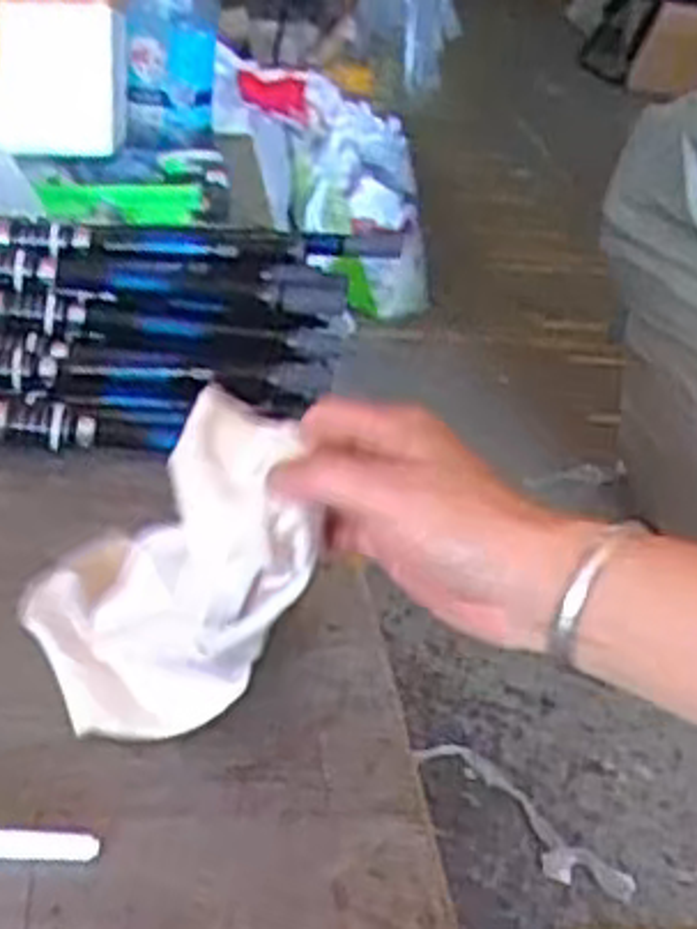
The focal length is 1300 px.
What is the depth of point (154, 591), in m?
0.57
